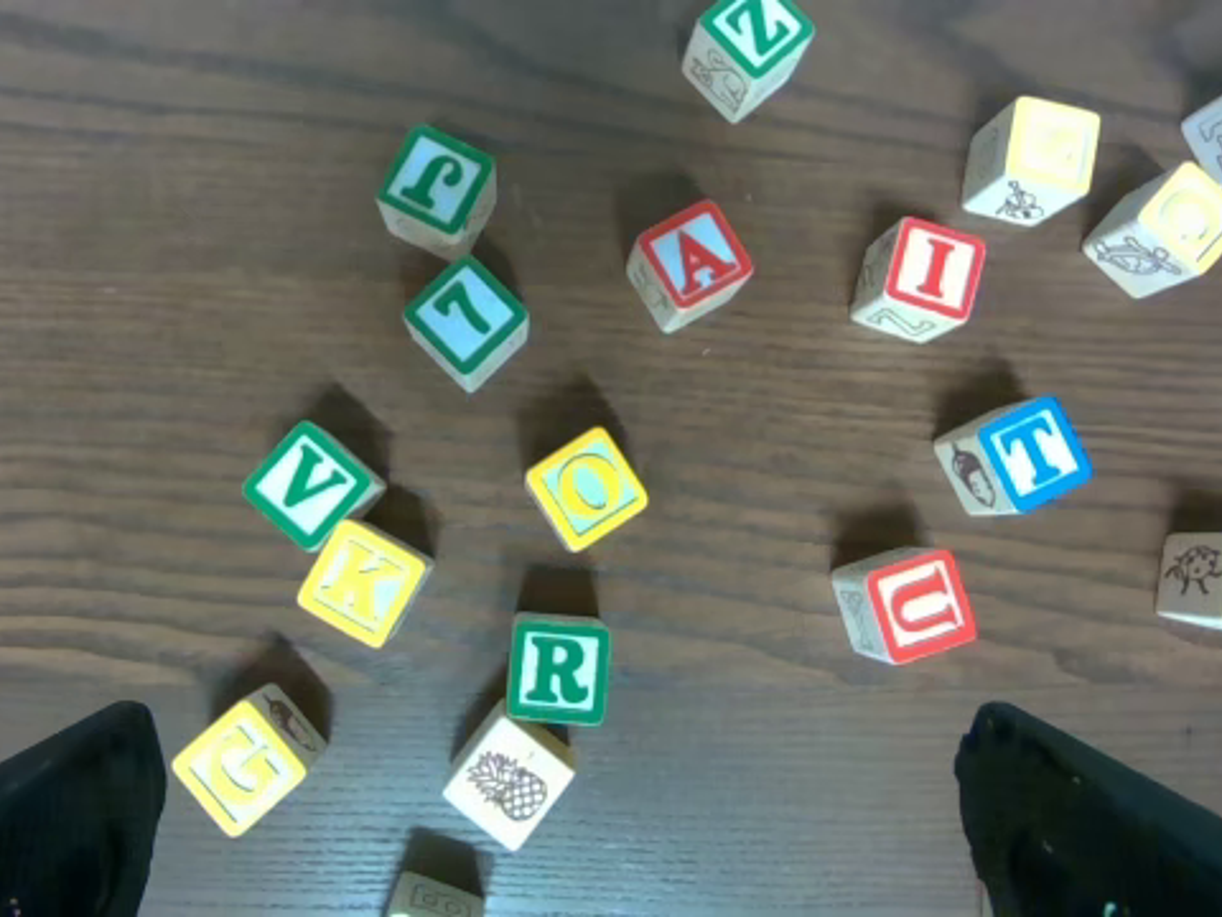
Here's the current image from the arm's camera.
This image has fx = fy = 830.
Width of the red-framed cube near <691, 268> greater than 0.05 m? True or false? False
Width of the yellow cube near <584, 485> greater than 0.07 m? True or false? False
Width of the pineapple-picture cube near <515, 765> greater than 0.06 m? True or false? False
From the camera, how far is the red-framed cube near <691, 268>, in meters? 0.268 m
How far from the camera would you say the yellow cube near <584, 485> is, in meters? 0.259 m
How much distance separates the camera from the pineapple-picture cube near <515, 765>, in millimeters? 250 mm
